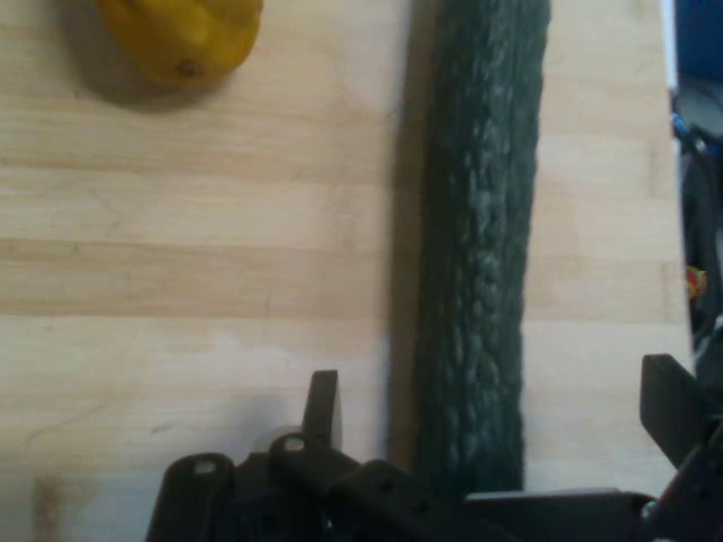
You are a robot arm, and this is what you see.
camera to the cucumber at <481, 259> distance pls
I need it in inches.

Approximately 8.3 inches.

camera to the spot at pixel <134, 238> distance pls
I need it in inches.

Approximately 8.8 inches.

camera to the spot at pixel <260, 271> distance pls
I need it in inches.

Approximately 9.0 inches.

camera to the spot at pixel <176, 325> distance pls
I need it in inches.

Approximately 8.8 inches.

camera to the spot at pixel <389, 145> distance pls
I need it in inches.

Approximately 9.6 inches.

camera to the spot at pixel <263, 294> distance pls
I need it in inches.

Approximately 9.0 inches.

